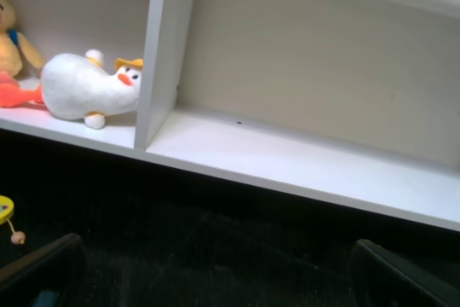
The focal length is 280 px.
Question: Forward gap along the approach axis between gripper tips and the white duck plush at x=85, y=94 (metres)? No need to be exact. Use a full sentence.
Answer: In the gripper's forward direction, the gap from the tips to the white duck plush at x=85, y=94 measures 0.23 metres.

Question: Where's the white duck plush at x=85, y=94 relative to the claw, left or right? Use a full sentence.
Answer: To bring the tool in line with the white duck plush at x=85, y=94, nudge it left.

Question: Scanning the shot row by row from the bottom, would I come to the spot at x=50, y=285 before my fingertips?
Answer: Yes.

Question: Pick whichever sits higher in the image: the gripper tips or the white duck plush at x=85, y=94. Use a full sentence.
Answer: The white duck plush at x=85, y=94 is higher in the image.

